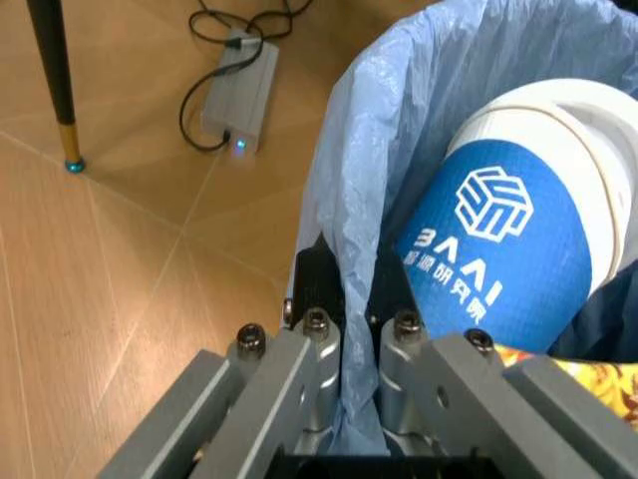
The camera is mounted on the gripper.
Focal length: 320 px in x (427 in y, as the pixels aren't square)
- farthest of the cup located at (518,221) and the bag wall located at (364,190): The cup.
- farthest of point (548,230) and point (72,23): Point (72,23).
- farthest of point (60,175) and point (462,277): Point (60,175).
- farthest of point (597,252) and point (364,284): Point (597,252).
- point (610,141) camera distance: 128 millimeters.
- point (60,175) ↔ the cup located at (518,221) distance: 784 millimeters.
